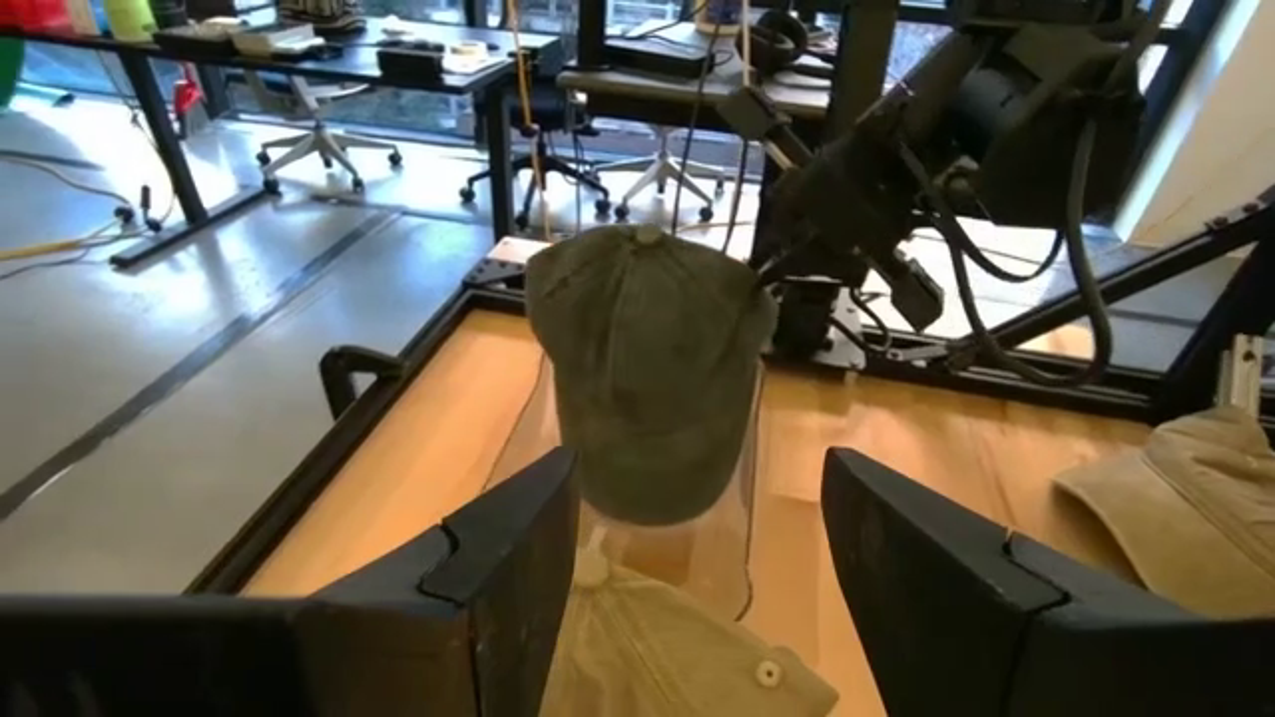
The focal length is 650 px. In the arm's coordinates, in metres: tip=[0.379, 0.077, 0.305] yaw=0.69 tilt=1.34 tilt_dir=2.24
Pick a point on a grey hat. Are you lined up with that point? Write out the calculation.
Grey hat: pixel (674, 369)
Going straight down, the gripper lands: below the picture
Error right in the picture ≈ 0.022 m
Error up in the picture ≈ 0.280 m
Picture right, in the arm's axes = (cos(yaw), sin(yaw)) = (cos(0.69), sin(0.69)) = (0.771, 0.637)
Picture up, in the arm's axes = (-sin(yaw), cos(yaw)) = (-0.637, 0.771)
Move = error right × picture right + error up × picture up = 0.022 × (0.771, 0.637) + 0.280 × (-0.637, 0.771) = (-0.161, 0.230) m
New position = tip + move = (0.379, 0.077) + (-0.161, 0.230) = (0.218, 0.307) m
Length of the move = √((-0.161)² + 0.230²) = 0.281 m
Lined up (within 0.02 m)? 0.281 ≥ 0.02, so no
